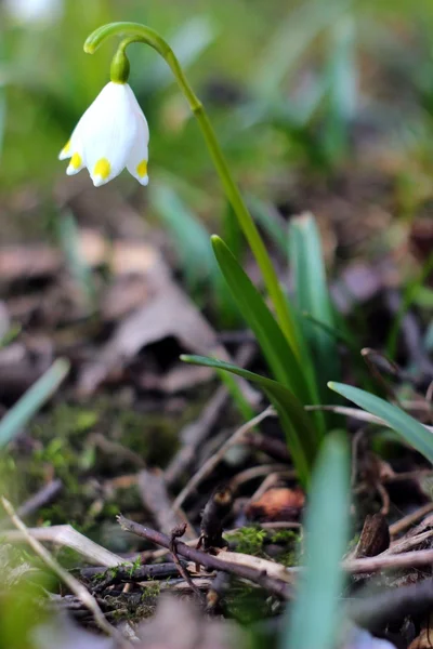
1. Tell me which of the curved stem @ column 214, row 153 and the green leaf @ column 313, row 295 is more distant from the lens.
green leaf
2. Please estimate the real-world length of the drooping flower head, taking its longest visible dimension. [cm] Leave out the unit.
2.7
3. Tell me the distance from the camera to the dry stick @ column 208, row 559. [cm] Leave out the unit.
21.7
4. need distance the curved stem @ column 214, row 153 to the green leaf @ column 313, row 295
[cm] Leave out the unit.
5.6
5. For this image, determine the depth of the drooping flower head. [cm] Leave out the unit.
22.9
